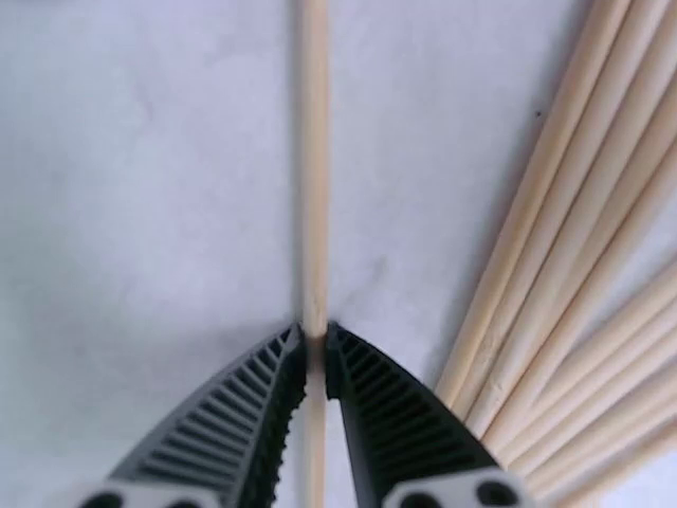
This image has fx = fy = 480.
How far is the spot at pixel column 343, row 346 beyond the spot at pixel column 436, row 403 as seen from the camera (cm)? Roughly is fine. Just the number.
2
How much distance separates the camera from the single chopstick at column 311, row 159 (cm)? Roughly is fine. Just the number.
11
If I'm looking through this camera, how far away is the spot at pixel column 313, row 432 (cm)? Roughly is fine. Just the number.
14
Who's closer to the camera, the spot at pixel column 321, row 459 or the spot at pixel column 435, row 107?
spot at pixel column 435, row 107
